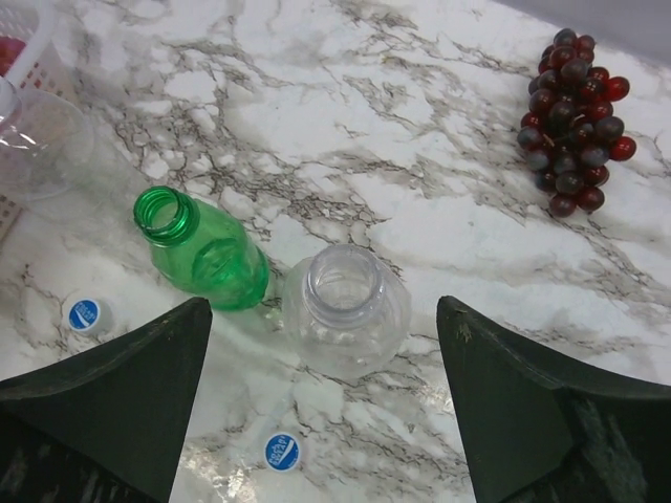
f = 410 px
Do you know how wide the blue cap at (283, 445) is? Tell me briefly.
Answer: Maybe 26 mm.
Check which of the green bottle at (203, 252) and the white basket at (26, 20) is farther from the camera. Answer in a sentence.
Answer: The white basket is farther.
